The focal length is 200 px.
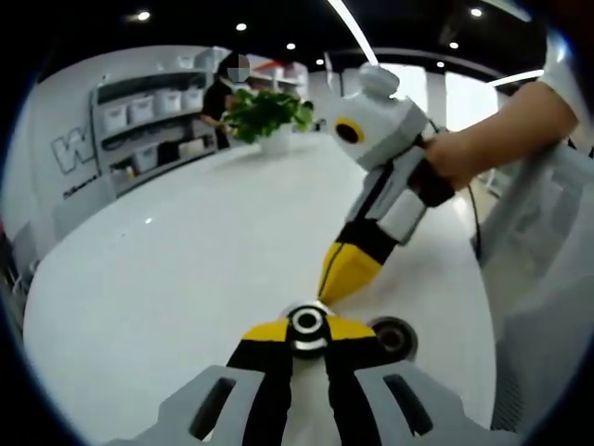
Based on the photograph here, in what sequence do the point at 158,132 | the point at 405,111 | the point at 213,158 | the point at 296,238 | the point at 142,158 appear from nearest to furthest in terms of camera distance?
the point at 405,111 → the point at 296,238 → the point at 213,158 → the point at 142,158 → the point at 158,132

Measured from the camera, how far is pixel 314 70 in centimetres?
353.9

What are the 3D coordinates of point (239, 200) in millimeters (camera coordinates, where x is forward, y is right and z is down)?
(370, -125, -56)

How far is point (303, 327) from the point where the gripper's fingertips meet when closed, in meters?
0.008

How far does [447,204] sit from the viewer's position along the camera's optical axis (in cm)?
29.8

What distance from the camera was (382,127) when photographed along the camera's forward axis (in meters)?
0.123

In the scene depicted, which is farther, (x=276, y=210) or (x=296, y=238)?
(x=276, y=210)

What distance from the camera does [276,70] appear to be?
2.595 meters

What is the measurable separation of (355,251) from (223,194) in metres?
0.370

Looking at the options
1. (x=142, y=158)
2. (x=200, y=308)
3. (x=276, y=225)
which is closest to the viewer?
(x=200, y=308)

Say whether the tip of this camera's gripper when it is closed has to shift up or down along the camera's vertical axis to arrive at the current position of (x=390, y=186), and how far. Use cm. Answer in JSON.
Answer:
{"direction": "up", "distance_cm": 8.9}

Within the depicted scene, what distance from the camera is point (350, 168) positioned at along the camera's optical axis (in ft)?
1.671

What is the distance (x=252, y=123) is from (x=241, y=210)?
20.13 inches

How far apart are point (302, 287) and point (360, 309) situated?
5.7cm

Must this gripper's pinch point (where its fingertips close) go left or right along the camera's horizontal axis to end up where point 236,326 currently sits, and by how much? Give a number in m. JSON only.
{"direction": "left", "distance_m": 0.058}

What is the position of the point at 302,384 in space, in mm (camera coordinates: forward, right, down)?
(99, -1, 100)

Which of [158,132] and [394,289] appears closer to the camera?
[394,289]

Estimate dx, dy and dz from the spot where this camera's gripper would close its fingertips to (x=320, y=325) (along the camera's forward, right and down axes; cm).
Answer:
(0.2, 0.8, 0.4)

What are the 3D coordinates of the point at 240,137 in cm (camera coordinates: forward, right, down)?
(71.1, -25.3, -36.6)

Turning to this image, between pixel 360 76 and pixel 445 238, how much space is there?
0.722 ft

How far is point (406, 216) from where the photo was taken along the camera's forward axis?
0.368 ft

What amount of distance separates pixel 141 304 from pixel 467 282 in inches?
13.83

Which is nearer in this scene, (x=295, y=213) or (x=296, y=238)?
(x=296, y=238)

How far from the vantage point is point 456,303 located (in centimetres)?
13.2

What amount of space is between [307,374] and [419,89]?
507.5cm

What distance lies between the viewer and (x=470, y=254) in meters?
0.182

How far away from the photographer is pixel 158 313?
0.474ft
